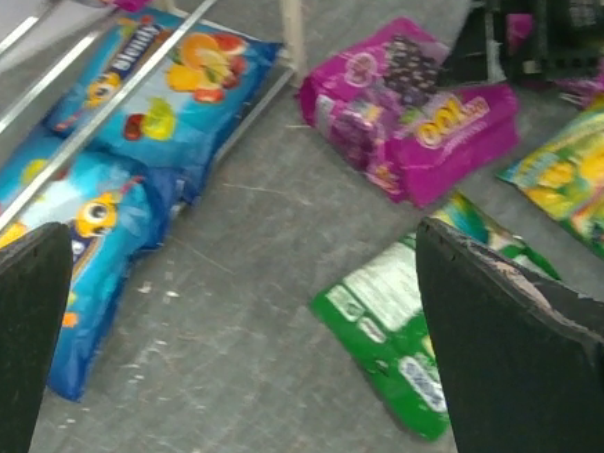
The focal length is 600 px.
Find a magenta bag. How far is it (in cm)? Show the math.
Pixel: (416, 134)
Edges: (350, 47), (473, 170)
Apparent size = sqrt((473 - 350)^2 + (170 - 47)^2) = 174 px
True size: about 15.5 cm
Depth = focal length * true size / apparent size = 600 * 15.5 / 174 = 53.4 cm
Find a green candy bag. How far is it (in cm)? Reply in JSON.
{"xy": [371, 307], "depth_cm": 46.5}
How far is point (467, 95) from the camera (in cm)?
51.2
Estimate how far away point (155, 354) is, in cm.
48.3
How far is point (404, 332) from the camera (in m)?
0.45
